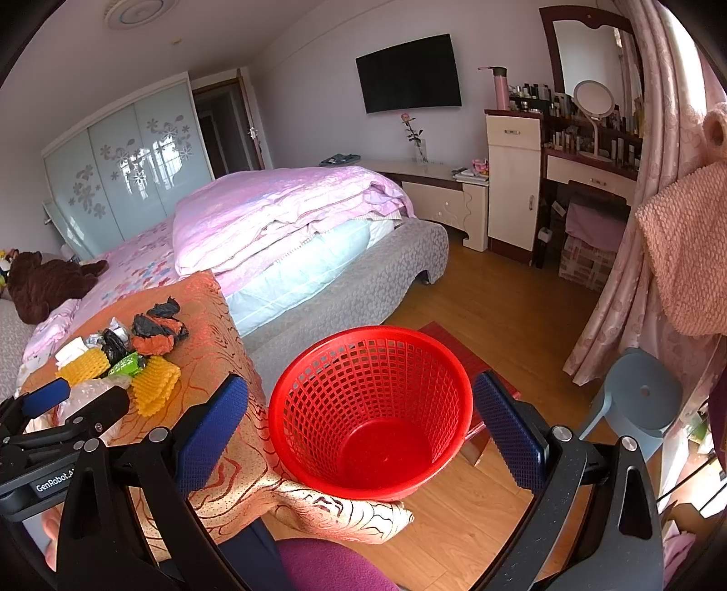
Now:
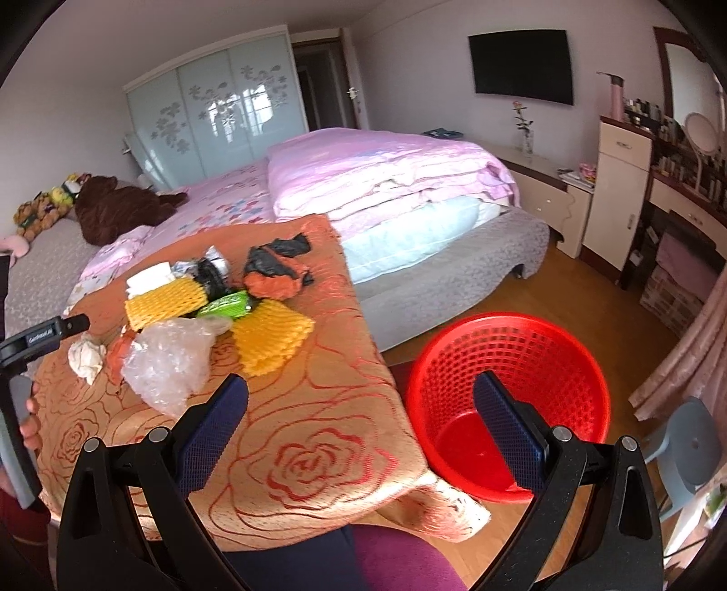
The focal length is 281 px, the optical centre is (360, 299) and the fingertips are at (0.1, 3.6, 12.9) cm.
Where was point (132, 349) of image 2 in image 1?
[61, 407]
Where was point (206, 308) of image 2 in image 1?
[112, 369]
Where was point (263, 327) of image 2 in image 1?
[150, 378]
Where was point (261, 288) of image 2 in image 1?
[145, 348]
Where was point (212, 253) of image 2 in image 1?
[114, 323]
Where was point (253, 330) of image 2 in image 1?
[145, 382]
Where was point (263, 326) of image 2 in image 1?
[150, 377]
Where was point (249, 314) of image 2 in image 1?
[143, 370]
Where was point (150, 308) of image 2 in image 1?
[71, 375]
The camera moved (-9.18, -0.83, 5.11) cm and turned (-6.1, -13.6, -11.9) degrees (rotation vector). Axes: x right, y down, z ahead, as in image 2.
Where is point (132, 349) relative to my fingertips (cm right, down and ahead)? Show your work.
Match in image 1: (61, 407)
Lens distortion: too large to triangulate
Depth by eye ≈ 14.8 cm
Right of the camera ≈ -16.3 cm
Down from the camera ≈ 3.6 cm
Offset = (right, down, depth) - fingertips = (-16.3, 3.6, 14.8) - (0.1, 3.6, 12.9) = (-16.4, 0.0, 1.9) cm
Between the fingers? no
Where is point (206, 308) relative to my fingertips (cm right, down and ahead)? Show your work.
Match in image 1: (112, 369)
Lens distortion: too large to triangulate
Depth by eye ≈ 24.7 cm
Right of the camera ≈ -15.2 cm
Down from the camera ≈ 0.9 cm
Offset = (right, down, depth) - fingertips = (-15.2, 0.9, 24.7) - (0.1, 3.6, 12.9) = (-15.3, -2.7, 11.8) cm
Between the fingers? no
